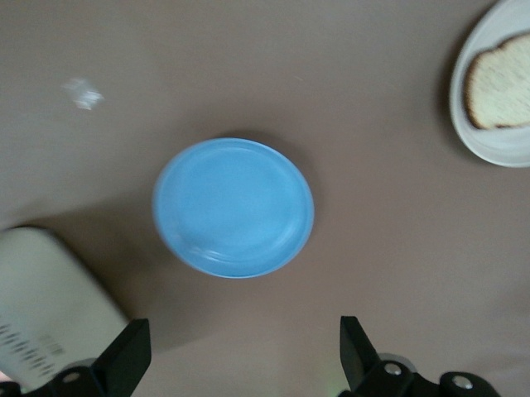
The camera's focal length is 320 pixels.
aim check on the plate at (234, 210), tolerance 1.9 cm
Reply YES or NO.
NO
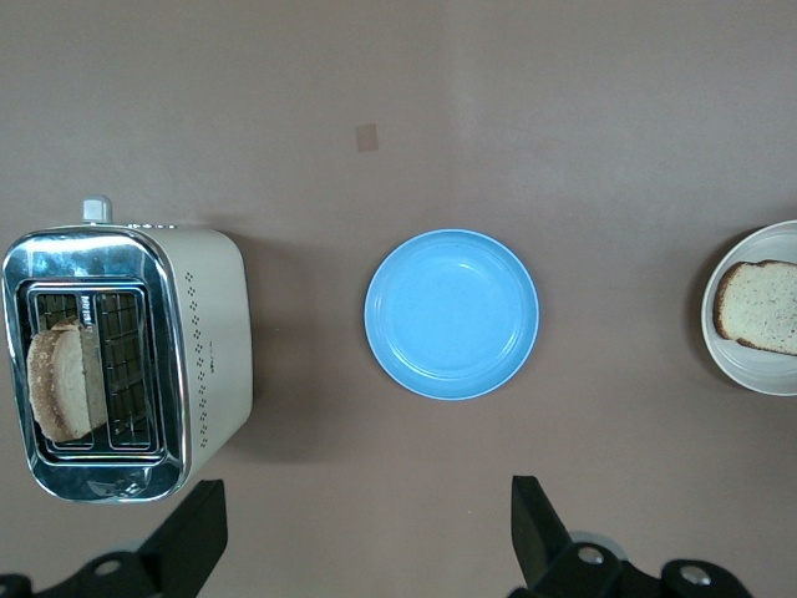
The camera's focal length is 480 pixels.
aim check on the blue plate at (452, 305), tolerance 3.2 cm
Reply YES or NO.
NO
